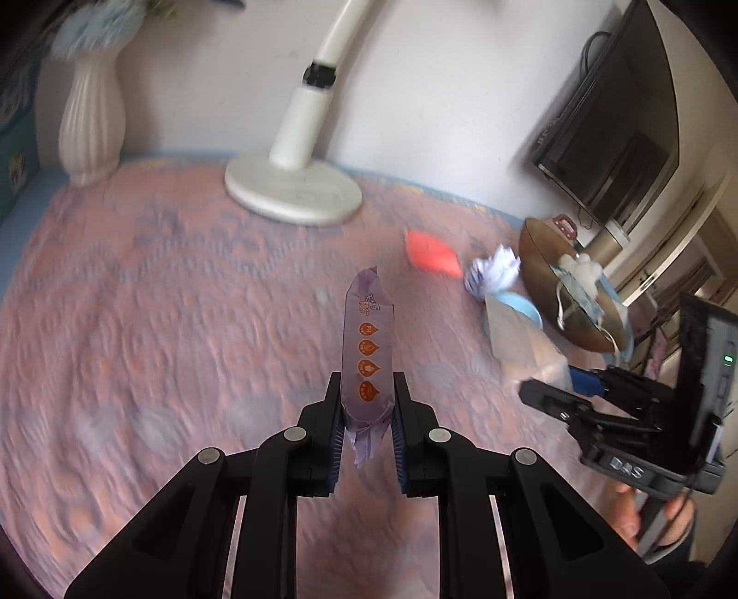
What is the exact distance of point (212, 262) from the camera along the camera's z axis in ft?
0.614

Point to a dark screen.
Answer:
(614,143)

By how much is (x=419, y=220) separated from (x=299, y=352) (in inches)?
9.96

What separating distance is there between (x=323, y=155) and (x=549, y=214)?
686 mm

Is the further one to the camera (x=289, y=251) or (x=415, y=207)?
(x=415, y=207)

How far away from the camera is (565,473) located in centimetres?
19.8

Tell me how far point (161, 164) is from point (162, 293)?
0.200 m

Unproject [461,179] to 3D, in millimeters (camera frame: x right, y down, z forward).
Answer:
(187, -252, 493)

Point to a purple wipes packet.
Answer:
[367, 350]

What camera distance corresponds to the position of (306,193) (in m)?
0.263

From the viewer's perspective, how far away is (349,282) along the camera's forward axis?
236mm

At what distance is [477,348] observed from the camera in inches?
9.96

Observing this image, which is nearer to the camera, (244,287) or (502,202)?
(244,287)

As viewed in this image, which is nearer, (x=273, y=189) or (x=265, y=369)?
(x=265, y=369)

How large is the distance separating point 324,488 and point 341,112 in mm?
410

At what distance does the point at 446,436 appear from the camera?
0.075 meters

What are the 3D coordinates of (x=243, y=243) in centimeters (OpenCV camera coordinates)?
(-9.9, -5.2, 21.1)

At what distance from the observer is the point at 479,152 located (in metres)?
0.447

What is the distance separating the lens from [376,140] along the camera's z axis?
378 millimetres
